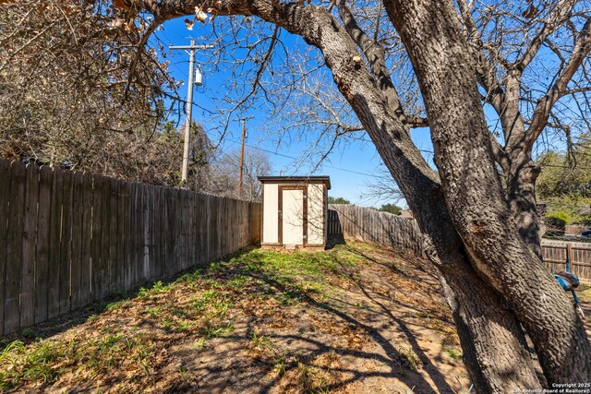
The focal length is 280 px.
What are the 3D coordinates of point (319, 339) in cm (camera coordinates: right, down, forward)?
(28, 160, 316)

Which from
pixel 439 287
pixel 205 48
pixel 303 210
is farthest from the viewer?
pixel 303 210

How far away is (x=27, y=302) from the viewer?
9.88 ft

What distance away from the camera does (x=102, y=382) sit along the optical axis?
2254 mm

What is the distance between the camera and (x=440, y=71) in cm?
122

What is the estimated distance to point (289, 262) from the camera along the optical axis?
24.1 feet

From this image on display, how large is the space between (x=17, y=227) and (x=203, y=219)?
4.25 meters

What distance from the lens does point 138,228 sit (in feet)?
15.8

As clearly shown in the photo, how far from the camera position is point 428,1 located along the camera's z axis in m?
1.23

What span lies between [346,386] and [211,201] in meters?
6.03

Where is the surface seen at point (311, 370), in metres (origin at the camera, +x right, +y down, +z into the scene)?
(0.15, 1.58, 2.56)

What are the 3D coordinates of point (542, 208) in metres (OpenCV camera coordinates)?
(8.53, 0.38, 9.70)

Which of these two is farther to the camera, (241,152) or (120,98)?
(241,152)

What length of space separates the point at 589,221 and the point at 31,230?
1157 inches

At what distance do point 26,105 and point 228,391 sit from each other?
501 cm

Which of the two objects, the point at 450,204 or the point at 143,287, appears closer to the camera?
the point at 450,204

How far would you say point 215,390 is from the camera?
2.25 meters

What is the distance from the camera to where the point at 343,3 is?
3.22m

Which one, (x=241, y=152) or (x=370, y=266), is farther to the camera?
(x=241, y=152)

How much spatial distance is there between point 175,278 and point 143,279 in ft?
2.14

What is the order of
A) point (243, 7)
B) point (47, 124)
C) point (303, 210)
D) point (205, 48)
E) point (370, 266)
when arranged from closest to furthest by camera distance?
point (243, 7) → point (205, 48) → point (47, 124) → point (370, 266) → point (303, 210)

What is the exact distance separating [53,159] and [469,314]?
7.41 m

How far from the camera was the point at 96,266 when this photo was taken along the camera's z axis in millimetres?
3918
